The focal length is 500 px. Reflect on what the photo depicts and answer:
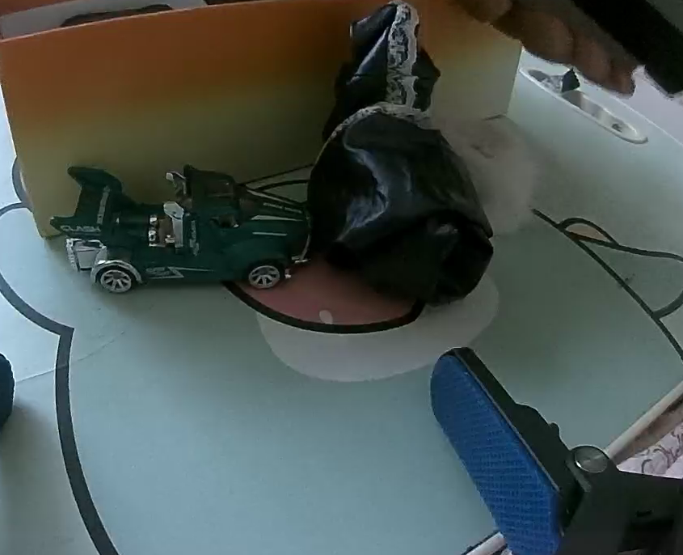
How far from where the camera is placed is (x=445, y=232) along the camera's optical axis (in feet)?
0.412

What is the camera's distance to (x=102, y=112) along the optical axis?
118mm

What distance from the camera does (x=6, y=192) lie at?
6.03 inches

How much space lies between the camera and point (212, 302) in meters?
0.136

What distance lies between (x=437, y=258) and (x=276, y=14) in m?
0.081

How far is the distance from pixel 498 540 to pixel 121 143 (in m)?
0.145

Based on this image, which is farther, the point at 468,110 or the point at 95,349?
the point at 468,110

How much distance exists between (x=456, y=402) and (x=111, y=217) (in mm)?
102

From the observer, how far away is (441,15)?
0.169m

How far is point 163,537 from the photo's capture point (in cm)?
8.9

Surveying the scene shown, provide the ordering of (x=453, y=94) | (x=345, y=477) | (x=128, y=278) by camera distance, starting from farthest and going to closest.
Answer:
(x=453, y=94) > (x=128, y=278) > (x=345, y=477)

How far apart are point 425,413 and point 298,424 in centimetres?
3.3

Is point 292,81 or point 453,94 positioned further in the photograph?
point 453,94

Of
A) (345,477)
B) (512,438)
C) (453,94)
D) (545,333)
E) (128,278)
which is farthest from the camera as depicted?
(453,94)

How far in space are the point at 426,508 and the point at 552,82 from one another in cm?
31.5

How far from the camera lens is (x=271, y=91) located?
146 millimetres

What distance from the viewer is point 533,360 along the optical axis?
0.141 metres

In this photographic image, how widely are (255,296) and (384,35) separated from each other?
0.271 ft

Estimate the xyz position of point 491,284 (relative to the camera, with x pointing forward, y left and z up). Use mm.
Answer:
(161, -51, -3)

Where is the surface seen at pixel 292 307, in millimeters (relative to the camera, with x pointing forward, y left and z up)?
(141, 14, -8)

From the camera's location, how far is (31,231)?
0.142 meters

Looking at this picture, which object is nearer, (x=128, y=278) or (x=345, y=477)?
(x=345, y=477)

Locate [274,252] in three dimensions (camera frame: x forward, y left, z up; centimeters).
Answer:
(13.5, 1.8, 0.7)
